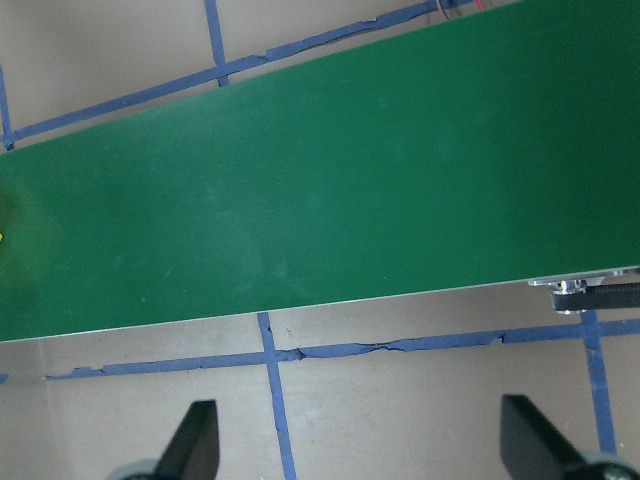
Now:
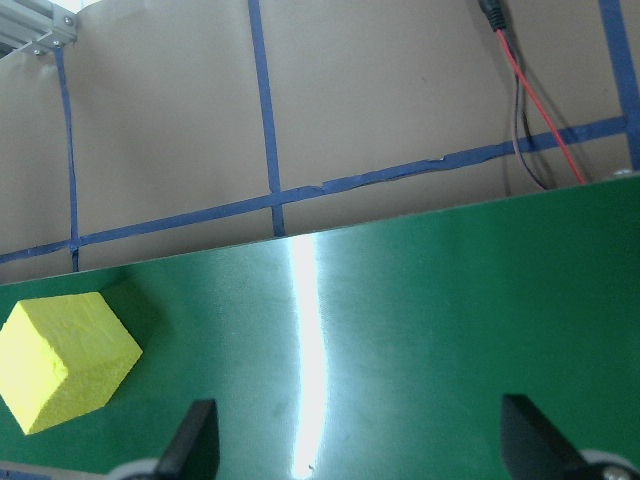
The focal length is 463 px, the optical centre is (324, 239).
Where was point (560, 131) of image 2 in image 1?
out of view
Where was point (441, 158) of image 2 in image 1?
[374, 19]
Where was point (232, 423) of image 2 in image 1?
[202, 259]
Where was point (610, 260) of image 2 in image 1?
[513, 68]
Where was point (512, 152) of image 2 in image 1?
[435, 9]
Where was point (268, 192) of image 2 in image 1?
[213, 65]
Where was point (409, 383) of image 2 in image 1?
[358, 194]
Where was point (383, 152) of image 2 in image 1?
[321, 17]
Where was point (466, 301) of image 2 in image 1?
[402, 117]
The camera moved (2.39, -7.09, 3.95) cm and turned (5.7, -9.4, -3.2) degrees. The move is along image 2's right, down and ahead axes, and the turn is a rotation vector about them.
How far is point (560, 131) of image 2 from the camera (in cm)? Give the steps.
Same point in image 1: out of view, so can't triangulate
Depth ~ 27.2 cm
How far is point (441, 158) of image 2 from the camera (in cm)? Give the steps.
Same point in image 1: (374, 19)
Lens distortion: small
Without the rotation = (374, 19) rotated by (-5.7, 9.4, 3.2) degrees = (460, 72)
Disparity in y = 72 - 158 = -86 px
Pixels from centre = 72 - 239 = -167 px
Depth = (focal length * move down - pixels from centre * move ahead) / disparity = (463 * (-7.09) - (-167) * 3.95) / (-86) = (-3282.67 - (-659.65)) / (-86) = -2623.02 / (-86) = 30.5 cm
